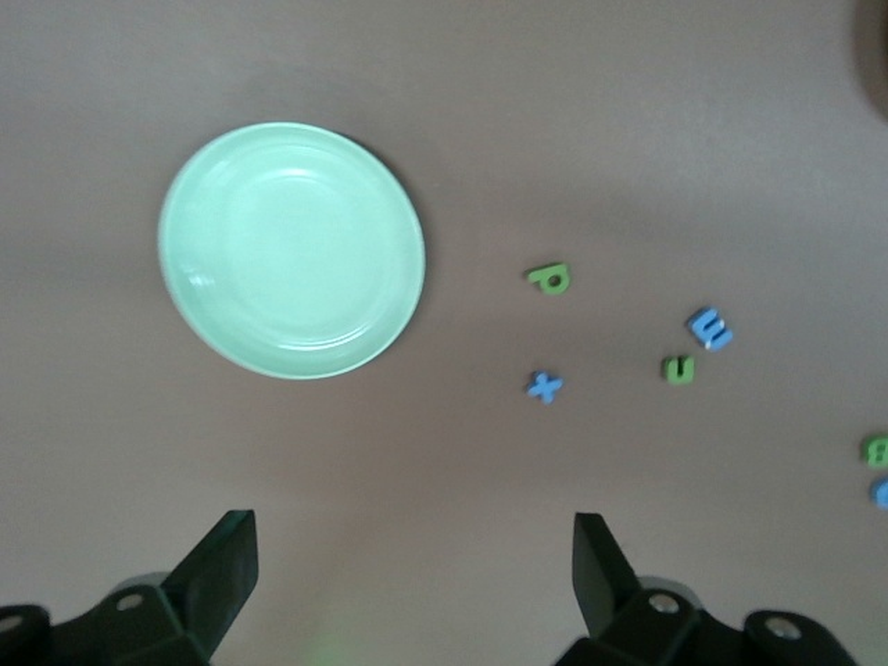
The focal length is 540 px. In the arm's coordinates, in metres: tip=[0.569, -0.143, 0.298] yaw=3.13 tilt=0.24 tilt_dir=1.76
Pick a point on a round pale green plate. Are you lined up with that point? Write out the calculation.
Round pale green plate: pixel (292, 243)
Going straight down, the gripper lands at: (417, 305)
Error right in the picture ≈ -0.099 m
Error up in the picture ≈ 0.048 m
Picture right, in the arm's axes = (cos(yaw), sin(yaw)) = (cos(3.13), sin(3.13)) = (-1.000, 0.012)
Picture up, in the arm's axes = (-sin(yaw), cos(yaw)) = (-0.012, -1.000)
Move = error right · picture right + error up · picture up = -0.099 · (-1.000, 0.012) + 0.048 · (-0.012, -1.000) = (0.098, -0.049) m
Target = tip + move = (0.569, -0.143) + (0.098, -0.049) = (0.667, -0.192) m
Distance to move = √(0.098² + (-0.049)²) = 0.110 m
Lined up (within 0.02 m)? 0.110 ≥ 0.02, so no
